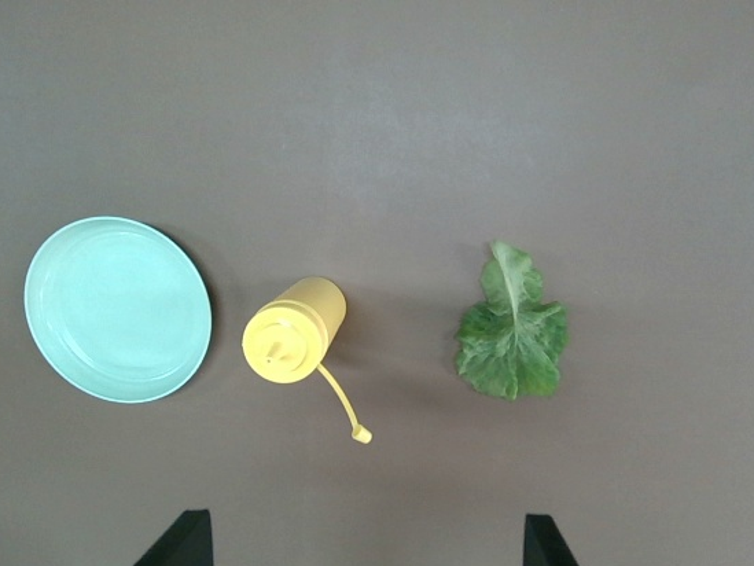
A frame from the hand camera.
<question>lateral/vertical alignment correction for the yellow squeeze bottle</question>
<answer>Left by 7.8 centimetres, up by 2.8 centimetres</answer>
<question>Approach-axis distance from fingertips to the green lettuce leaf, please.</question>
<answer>About 38.8 centimetres</answer>
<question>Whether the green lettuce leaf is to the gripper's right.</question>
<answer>Yes</answer>
